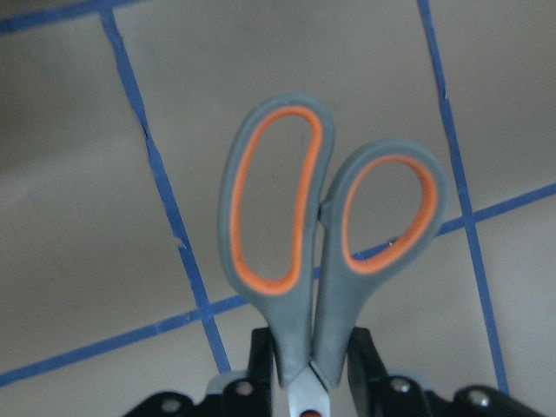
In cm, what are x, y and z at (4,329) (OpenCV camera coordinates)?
(-20.7, 9.1, 30.2)

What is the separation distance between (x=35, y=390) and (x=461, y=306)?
0.362 m

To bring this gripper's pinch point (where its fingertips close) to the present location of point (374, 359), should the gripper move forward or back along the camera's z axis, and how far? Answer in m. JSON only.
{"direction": "back", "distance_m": 0.029}

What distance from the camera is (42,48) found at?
28.4 centimetres

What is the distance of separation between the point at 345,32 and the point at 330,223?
0.764 feet

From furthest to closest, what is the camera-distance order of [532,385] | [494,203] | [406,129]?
[532,385], [494,203], [406,129]

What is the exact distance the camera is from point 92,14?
287mm

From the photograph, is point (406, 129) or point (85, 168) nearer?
point (85, 168)

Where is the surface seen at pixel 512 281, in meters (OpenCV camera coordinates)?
(0.214, 0.067, 0.371)

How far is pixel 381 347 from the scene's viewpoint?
35.7 centimetres

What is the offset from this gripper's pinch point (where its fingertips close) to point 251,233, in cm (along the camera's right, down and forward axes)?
(-3.5, -3.8, 16.5)

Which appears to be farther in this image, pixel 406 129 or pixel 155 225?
pixel 406 129

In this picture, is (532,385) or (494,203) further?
(532,385)

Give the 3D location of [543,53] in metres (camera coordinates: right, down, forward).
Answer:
(0.229, -0.135, 0.349)

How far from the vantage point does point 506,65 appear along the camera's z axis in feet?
1.132

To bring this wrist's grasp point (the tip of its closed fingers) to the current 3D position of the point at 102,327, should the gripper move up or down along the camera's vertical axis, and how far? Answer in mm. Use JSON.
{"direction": "down", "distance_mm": 35}

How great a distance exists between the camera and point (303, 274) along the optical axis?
0.140 meters

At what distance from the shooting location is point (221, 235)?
0.154 meters

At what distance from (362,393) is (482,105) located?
30.1 cm

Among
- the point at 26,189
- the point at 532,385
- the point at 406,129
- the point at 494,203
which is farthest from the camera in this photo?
the point at 532,385

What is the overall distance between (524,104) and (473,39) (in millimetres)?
74

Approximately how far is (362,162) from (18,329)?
11.78 inches

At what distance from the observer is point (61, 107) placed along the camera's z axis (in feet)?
0.953

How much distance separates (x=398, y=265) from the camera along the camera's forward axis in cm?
14.7

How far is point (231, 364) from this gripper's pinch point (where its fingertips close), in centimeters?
19.6

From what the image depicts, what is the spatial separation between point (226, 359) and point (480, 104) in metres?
0.304

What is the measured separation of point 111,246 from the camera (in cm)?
30.8
